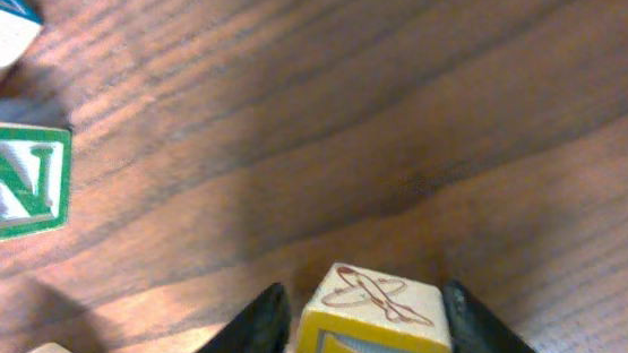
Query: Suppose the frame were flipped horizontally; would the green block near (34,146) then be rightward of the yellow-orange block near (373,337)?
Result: yes
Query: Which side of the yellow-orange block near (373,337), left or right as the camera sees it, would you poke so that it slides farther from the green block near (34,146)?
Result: left
